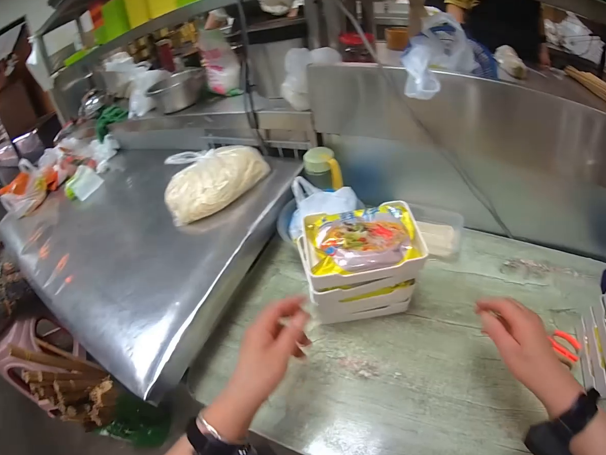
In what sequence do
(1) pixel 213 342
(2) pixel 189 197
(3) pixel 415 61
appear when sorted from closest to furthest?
(3) pixel 415 61
(1) pixel 213 342
(2) pixel 189 197

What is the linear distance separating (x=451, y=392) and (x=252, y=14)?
1505mm

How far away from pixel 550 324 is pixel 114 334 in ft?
2.597

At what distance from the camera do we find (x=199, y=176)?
2.061 ft

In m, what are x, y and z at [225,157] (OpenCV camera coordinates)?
(-0.167, -0.149, 0.645)

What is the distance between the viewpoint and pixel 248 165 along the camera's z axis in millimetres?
658

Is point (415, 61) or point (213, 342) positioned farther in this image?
point (213, 342)

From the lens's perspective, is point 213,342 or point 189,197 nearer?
point 213,342

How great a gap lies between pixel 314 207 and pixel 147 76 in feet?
2.295

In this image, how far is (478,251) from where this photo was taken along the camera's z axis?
585 millimetres

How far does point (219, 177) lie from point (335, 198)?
0.241 m

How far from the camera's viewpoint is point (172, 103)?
0.810m

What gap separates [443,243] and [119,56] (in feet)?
5.573

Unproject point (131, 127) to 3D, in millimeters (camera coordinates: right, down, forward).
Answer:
(-692, -403, 1074)

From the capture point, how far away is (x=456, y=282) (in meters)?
0.550

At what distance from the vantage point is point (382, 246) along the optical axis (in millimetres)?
413

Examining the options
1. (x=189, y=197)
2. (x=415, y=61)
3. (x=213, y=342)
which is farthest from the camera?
(x=189, y=197)

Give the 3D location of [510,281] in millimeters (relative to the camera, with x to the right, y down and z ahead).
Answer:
(412, 105, 519)

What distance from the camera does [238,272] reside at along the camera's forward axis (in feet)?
1.841

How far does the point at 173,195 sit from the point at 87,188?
19.67 inches

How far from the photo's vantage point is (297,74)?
54.5 cm

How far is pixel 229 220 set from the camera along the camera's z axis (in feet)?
2.106
